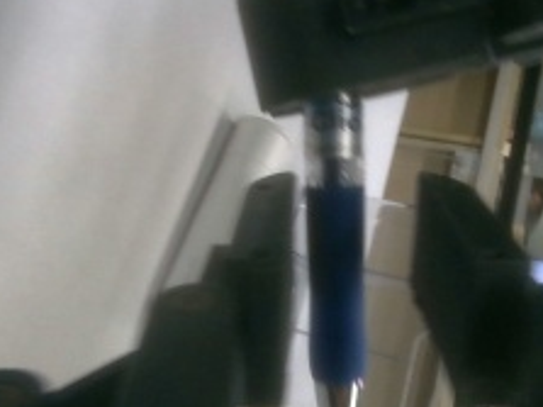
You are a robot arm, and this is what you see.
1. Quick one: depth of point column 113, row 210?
The camera is 0.173 m from point column 113, row 210.
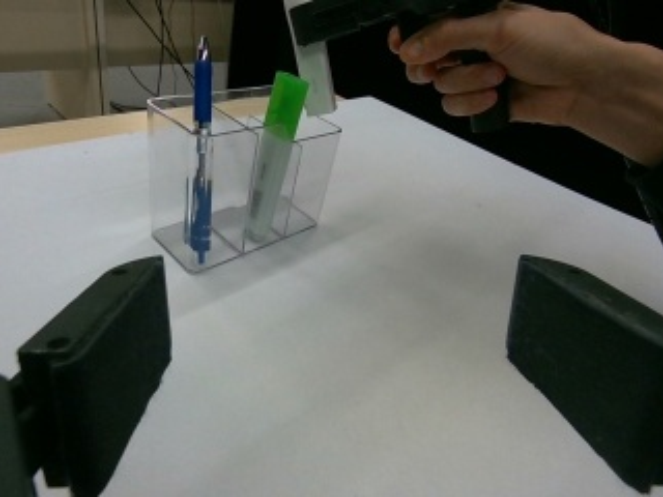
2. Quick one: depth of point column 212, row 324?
The camera is 0.269 m from point column 212, row 324.
